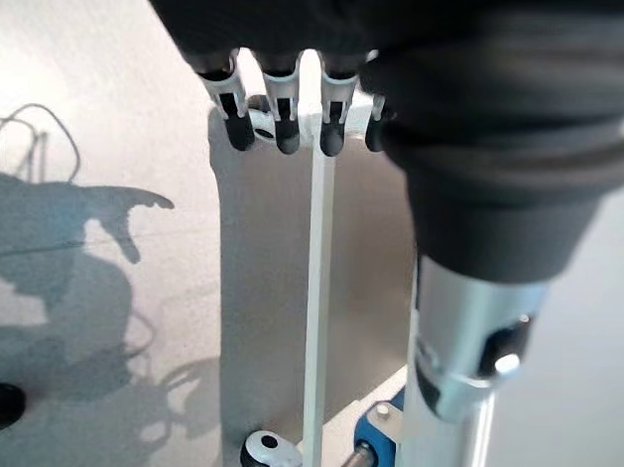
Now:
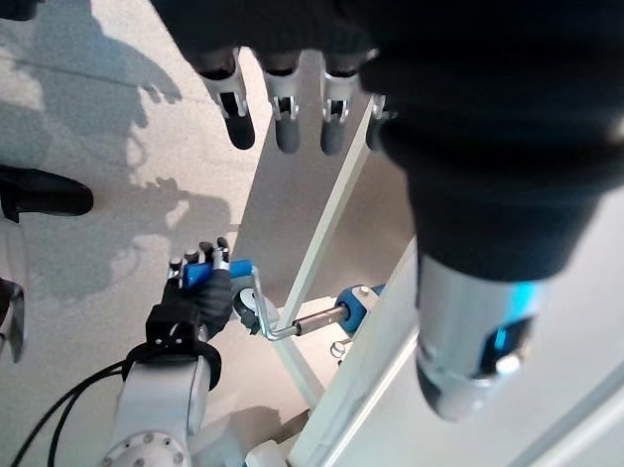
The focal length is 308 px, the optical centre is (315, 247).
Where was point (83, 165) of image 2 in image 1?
[6, 357]
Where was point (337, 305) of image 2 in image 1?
[357, 448]
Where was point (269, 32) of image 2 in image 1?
on the gripper
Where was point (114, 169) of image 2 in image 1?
[45, 348]
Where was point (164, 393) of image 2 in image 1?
out of view
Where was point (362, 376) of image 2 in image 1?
out of view
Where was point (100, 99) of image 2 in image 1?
[13, 276]
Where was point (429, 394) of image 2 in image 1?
on the gripper
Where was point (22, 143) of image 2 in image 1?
out of view
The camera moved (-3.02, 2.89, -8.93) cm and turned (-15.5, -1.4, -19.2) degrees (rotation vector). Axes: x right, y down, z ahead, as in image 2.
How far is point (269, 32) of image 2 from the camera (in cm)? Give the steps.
Match in image 1: it moves with the camera, so can't triangulate
Estimated depth: about 6.6 cm
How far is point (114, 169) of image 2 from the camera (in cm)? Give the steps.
Match in image 1: (45, 348)
Lens distortion: small
With the camera's turn undone = (45, 348) rotated by (15.5, 1.4, 19.2) degrees = (57, 173)
Parallax in x = 57 - 114 = -57 px
Pixels from centre = 57 - 315 = -258 px
Depth = (focal length * move right - pixels from centre * move ahead) / parallax = (308 * (-3.02) - (-258) * (-8.93)) / (-57) = (-930.16 - 2303.94) / (-57) = -3234.1 / (-57) = 56.7 cm
